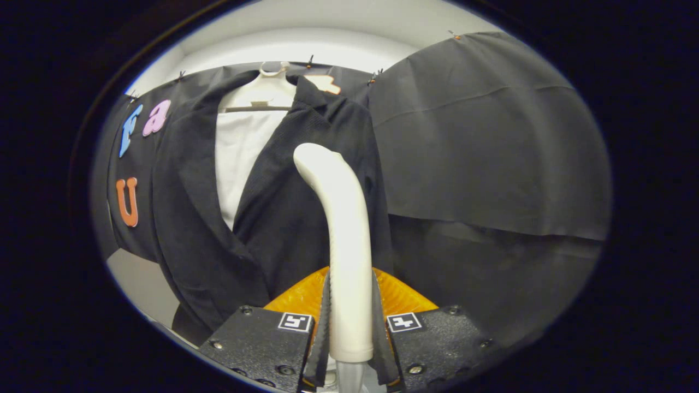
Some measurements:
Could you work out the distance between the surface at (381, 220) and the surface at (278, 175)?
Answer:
Roughly 18.6 cm
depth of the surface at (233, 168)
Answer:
Roughly 19.1 cm
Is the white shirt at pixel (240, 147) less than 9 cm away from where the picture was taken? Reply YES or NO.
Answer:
NO
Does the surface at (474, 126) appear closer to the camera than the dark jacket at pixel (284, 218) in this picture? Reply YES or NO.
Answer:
NO
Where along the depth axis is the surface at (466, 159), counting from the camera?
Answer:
Roughly 36.0 cm
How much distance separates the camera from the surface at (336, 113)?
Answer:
Roughly 25.2 cm
